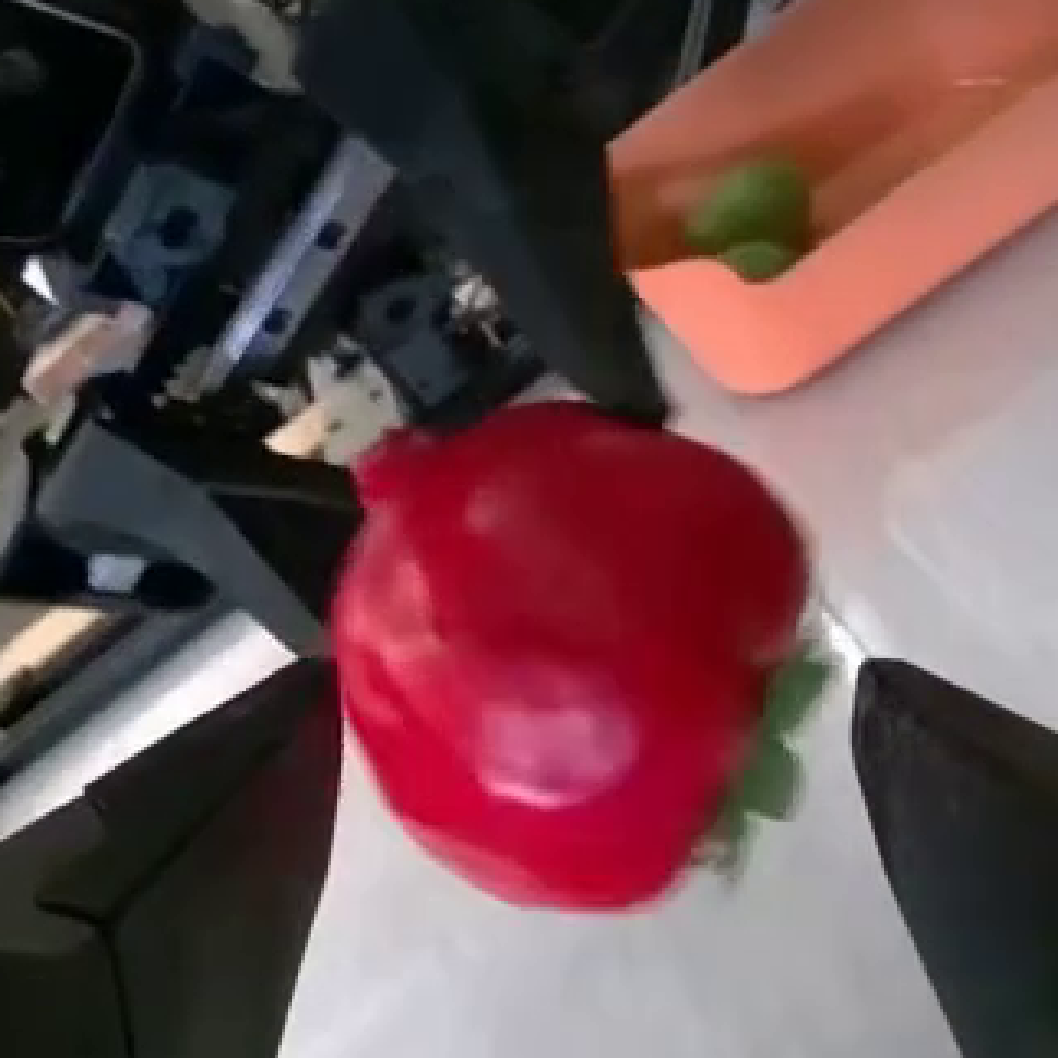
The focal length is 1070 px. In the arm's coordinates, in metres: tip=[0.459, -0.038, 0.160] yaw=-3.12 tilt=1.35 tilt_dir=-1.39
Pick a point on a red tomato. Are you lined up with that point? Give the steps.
Red tomato: at (568, 601)
Where the gripper would land if it went straight down: (677, 783)
Gap right in the image: about -0.002 m
Gap up in the image: about 0.015 m
Image right, in the arm's axes = (cos(yaw), sin(yaw)) = (cos(-3.12), sin(-3.12)) = (-1.000, -0.022)
Image up, in the arm's axes = (-sin(yaw), cos(yaw)) = (0.022, -1.000)
Move = gap right * image right + gap up * image up = -0.002 * (-1.000, -0.022) + 0.015 * (0.022, -1.000) = (0.002, -0.015) m
Goal = tip + move = (0.459, -0.038) + (0.002, -0.015) = (0.461, -0.053) m
Length of the move = sqrt(0.002^2 + (-0.015)^2) = 0.015 m
Lined up (within 0.02 m)? 0.015 < 0.02, so yes
